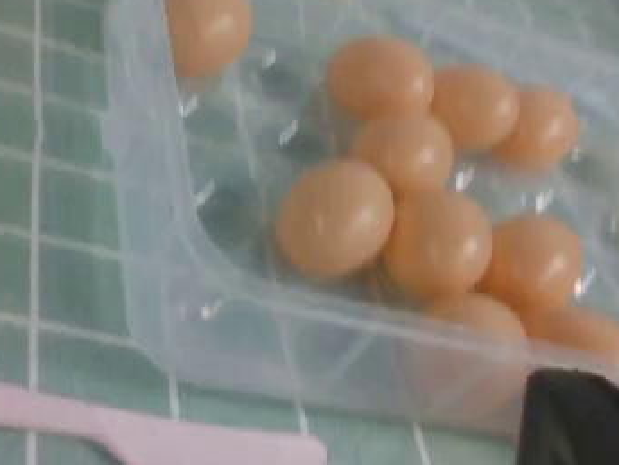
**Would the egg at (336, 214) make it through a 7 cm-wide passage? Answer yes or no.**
Yes.

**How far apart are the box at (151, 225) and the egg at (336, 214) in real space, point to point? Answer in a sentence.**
The egg at (336, 214) lies at a distance from the box at (151, 225) of about 7.9 cm.

